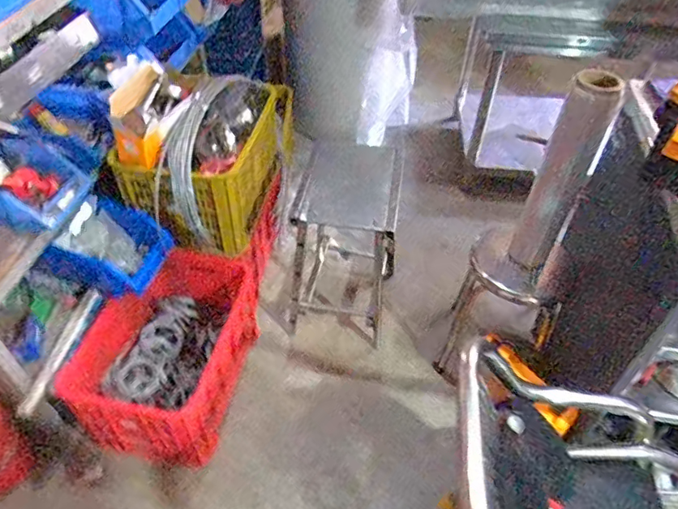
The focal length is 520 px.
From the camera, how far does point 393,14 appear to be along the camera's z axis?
2.162 metres

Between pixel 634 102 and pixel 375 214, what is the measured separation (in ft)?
2.310

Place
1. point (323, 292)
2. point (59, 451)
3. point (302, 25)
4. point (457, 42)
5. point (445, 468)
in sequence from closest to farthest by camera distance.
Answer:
point (59, 451), point (445, 468), point (323, 292), point (457, 42), point (302, 25)

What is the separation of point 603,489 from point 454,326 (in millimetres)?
895

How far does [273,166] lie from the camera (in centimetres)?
195.8

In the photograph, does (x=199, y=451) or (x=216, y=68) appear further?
(x=216, y=68)

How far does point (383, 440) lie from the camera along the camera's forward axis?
5.211ft

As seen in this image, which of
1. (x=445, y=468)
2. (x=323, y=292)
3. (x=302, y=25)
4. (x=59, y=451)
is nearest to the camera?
(x=59, y=451)

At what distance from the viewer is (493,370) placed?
100.1 centimetres

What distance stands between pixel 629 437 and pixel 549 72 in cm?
171.5

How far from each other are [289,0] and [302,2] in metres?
0.101

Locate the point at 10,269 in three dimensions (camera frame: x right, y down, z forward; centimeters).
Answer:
(-83.2, 3.8, 130.4)

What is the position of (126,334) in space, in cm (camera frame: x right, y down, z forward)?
(-67.7, 25.5, 164.7)

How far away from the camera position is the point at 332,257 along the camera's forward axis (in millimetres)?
2048

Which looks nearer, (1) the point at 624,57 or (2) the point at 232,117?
(2) the point at 232,117

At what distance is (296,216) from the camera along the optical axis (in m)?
1.470

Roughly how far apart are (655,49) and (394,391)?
158.1 cm

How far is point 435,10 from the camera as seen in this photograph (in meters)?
2.284

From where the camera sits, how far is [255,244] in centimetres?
183.5

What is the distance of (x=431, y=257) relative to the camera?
6.419 ft

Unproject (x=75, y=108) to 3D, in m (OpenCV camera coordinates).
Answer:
(-0.815, -0.452, 1.593)

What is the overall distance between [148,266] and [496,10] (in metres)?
1.673
